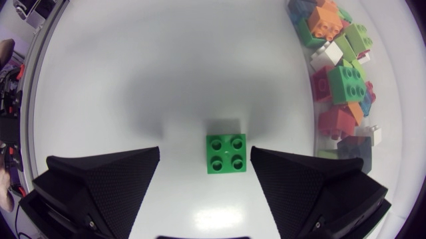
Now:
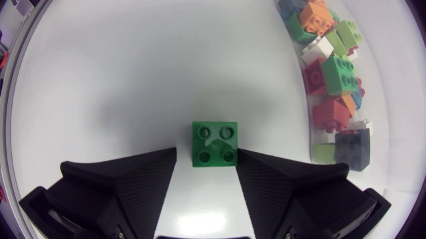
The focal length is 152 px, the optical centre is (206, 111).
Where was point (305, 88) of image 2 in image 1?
[312, 95]
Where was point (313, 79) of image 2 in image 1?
[320, 86]
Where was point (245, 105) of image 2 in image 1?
[253, 115]
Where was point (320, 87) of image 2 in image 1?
[326, 95]
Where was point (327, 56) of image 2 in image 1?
[334, 63]
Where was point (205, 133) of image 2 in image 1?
[217, 144]
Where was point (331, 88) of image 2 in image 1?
[336, 98]
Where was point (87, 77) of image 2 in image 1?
[107, 90]
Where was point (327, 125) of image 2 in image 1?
[331, 134]
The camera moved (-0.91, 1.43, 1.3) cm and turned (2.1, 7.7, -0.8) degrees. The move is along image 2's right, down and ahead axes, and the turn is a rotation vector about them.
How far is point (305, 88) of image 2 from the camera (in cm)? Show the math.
In image 1: (312, 95)
Lens distortion: too large to triangulate
Estimated depth ≈ 13.9 cm
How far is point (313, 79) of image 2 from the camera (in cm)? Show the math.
In image 1: (320, 86)
Lens distortion: too large to triangulate
Estimated depth ≈ 12.3 cm
